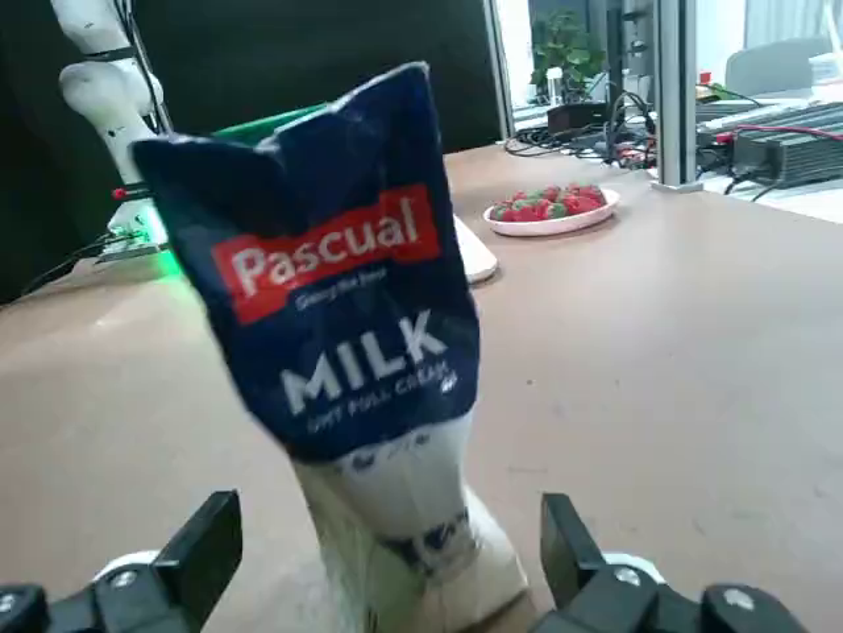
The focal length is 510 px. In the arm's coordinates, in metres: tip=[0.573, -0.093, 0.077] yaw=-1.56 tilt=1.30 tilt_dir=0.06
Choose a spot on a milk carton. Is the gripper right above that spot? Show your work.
Milk carton: at (356, 356)
Spot straight below the gripper: below the image
Error right in the image ≈ 0.001 m
Error up in the image ≈ -0.007 m (as if seen from straight overhead; perspective puts the point's pixel above the landing spot)
Image right, in the arm's axes = (cos(yaw), sin(yaw)) = (cos(-1.56), sin(-1.56)) = (0.011, -1.000)
Image up, in the arm's axes = (-sin(yaw), cos(yaw)) = (1.000, 0.011)
Move = error right × image right + error up × image up = 0.001 × (0.011, -1.000) + (-0.007) × (1.000, 0.011) = (-0.007, -0.001) m
Goal = tip + move = (0.573, -0.093) + (-0.007, -0.001) = (0.566, -0.094) m
Length of the move = √((-0.007)² + (-0.001)²) = 0.007 m
Lined up (within 0.02 m)? 0.007 < 0.02, so yes
